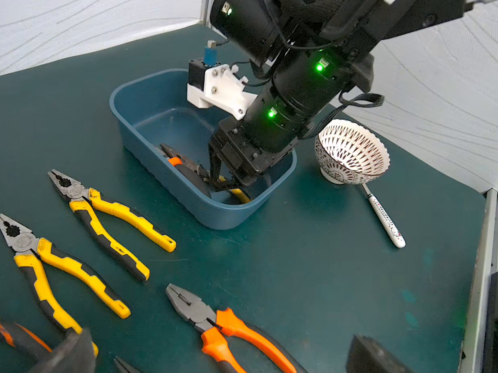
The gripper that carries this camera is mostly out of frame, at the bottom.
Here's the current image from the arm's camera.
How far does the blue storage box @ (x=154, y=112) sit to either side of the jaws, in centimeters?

left: 10.6

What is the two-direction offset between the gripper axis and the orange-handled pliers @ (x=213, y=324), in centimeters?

left: 0.7, down: 13.5

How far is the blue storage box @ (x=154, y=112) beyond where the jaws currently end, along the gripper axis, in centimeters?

38.2

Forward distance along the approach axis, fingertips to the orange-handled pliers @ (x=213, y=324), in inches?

4.8

